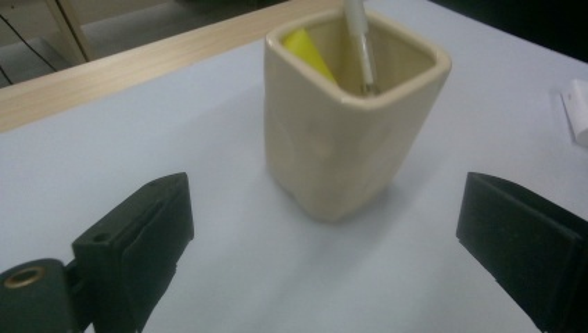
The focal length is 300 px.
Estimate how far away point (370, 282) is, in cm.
18.8
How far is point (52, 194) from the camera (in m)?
0.208
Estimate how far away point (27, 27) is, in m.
1.023
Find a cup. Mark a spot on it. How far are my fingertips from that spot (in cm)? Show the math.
Where the fingertips would meet: at (319, 186), depth ≈ 11.4 cm
Cup: at (347, 118), depth ≈ 13.5 cm
Forward = object depth - fingertip depth = 13.5 - 11.4 = 2.1 cm
Right of the fingertips ≈ 1.4 cm
Down from the fingertips ≈ -2.9 cm
Total distance = sqrt(forward^2 + right^2 + down^2) = sqrt(2.1^2 + 1.4^2 + (-2.9)^2) = 3.8 cm
